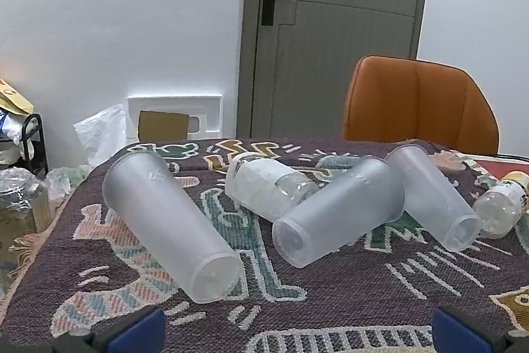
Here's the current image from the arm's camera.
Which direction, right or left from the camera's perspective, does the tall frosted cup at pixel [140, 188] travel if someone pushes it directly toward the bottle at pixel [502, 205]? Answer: right
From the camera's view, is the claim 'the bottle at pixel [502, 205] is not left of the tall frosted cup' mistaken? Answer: no
